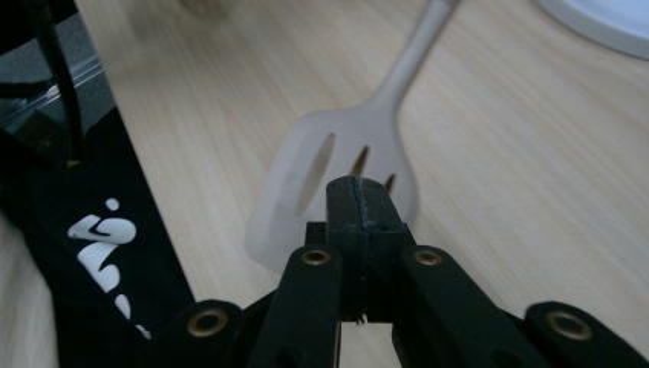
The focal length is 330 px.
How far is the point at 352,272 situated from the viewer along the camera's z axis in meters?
0.08

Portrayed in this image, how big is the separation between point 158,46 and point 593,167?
0.30 meters

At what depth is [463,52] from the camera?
20.6cm

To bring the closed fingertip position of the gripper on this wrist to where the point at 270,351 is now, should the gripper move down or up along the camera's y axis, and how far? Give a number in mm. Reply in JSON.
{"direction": "down", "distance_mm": 17}

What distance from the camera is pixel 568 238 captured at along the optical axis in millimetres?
161

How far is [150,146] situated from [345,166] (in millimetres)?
139

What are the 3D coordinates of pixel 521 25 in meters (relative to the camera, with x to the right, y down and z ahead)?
(0.122, -0.098, 0.205)

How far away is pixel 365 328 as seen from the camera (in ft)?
0.54

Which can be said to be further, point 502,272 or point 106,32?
point 106,32

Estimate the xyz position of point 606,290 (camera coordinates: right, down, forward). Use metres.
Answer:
(0.130, 0.049, 0.152)

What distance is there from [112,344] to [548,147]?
265 mm

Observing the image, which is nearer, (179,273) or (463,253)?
(463,253)

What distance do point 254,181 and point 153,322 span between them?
0.10m

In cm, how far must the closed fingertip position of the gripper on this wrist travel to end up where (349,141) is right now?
6.8

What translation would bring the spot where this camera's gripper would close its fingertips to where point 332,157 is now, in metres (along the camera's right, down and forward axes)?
(-0.004, -0.020, 0.059)

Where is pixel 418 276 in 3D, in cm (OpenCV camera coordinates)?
(1.9, 1.8, 6.5)

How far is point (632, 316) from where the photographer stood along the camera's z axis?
147 millimetres

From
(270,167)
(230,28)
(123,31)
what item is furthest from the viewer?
(123,31)

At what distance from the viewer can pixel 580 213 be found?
0.538 feet

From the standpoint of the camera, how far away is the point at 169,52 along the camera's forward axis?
0.25m

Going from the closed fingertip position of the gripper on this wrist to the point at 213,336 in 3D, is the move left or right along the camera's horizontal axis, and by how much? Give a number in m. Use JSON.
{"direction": "left", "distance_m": 0.026}

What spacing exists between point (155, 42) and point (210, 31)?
1.81 inches

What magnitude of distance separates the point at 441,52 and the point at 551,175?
0.10m

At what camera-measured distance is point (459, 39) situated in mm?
209

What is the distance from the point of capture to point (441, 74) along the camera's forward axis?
0.20m

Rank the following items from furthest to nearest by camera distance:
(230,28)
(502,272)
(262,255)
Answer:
1. (230,28)
2. (262,255)
3. (502,272)

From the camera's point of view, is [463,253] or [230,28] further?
[230,28]
